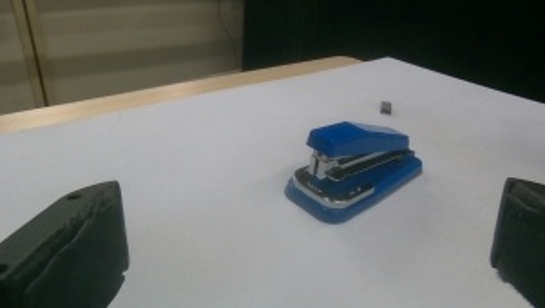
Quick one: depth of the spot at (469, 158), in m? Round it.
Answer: The spot at (469, 158) sits about 0.40 meters away.
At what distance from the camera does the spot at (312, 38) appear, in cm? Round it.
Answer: It's roughly 142 centimeters from the lens.
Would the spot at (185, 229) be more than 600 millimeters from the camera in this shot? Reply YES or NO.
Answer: NO.
